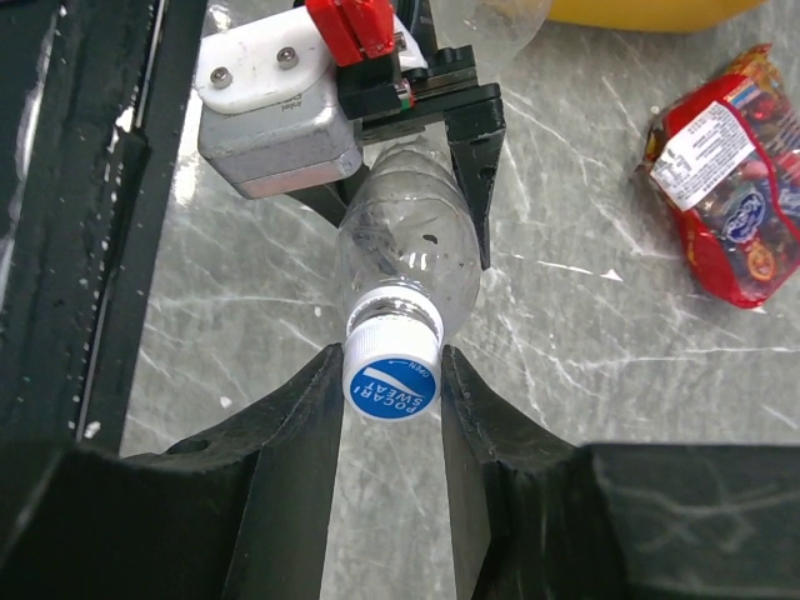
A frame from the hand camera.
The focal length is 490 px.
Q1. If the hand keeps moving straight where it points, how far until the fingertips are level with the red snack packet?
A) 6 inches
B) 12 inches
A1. B

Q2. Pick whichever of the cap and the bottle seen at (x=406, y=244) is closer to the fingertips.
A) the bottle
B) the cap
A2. B

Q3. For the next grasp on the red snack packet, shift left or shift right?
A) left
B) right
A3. B

